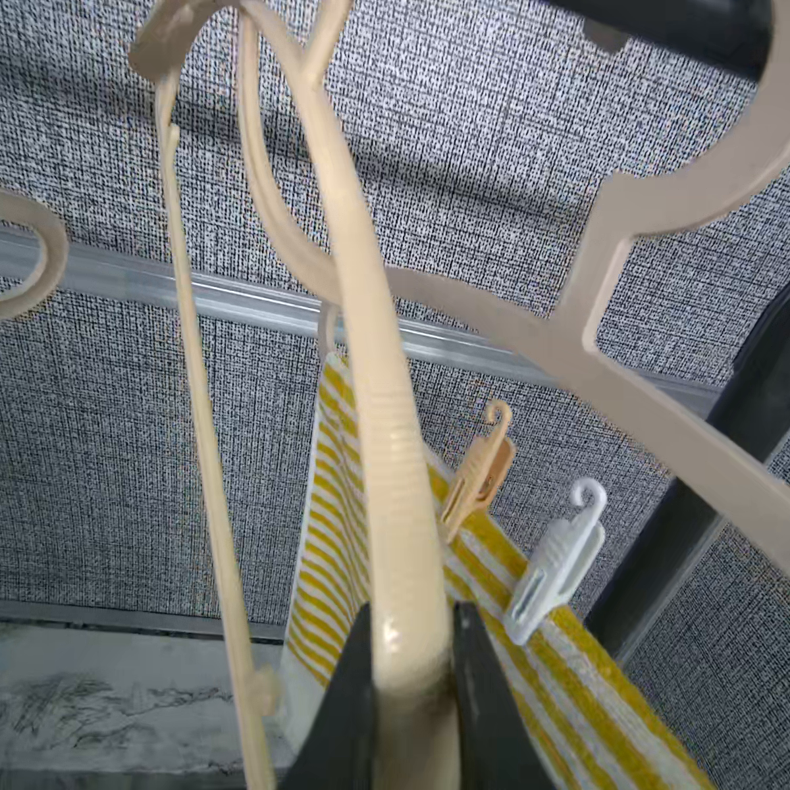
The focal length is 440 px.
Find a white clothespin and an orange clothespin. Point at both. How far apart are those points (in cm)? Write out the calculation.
White clothespin: pixel (553, 568), depth ≈ 16.9 cm
Orange clothespin: pixel (476, 480), depth ≈ 20.8 cm
Offset in the image plane ≈ 3.4 cm
Depth offset = 20.8 − 16.9 = 3.9 cm
Distance = √(offset in the image plane² + depth offset²) = √(3.4² + 3.9²) = 5.2 cm
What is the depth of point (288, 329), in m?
0.45
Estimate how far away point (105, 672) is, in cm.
55.8
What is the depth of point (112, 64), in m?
0.35
